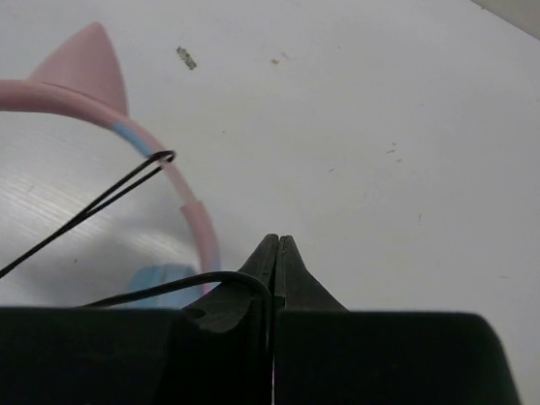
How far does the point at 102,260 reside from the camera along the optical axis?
35.9 cm

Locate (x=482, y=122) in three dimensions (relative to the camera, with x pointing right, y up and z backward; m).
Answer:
(0.279, 0.105, -0.479)

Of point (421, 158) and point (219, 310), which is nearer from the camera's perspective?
point (219, 310)

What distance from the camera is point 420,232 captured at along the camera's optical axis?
1.387 feet

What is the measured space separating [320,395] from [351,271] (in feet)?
1.25

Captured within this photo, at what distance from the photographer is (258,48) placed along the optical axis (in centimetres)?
44.8

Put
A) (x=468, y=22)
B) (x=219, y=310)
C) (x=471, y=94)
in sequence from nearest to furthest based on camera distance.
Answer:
(x=219, y=310), (x=471, y=94), (x=468, y=22)

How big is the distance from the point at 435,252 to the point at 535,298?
13.8 cm

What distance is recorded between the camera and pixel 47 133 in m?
0.38

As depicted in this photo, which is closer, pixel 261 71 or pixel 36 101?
pixel 36 101

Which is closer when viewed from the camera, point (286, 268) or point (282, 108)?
point (286, 268)

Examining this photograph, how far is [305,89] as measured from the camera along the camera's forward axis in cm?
44.4

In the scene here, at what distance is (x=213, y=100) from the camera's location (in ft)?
1.38

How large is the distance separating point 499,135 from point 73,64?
0.49 m

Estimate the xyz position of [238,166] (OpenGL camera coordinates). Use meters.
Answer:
(-0.032, 0.039, -0.405)

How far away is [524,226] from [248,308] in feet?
1.61

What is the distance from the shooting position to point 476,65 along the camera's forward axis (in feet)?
1.65

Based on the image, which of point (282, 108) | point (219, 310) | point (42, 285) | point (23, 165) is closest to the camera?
point (219, 310)

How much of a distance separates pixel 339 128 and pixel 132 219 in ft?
0.81

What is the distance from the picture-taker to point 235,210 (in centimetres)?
39.3

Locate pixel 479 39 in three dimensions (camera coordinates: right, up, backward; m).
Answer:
(0.299, 0.233, -0.517)

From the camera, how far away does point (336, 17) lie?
1.576ft

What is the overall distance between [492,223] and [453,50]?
0.24 meters
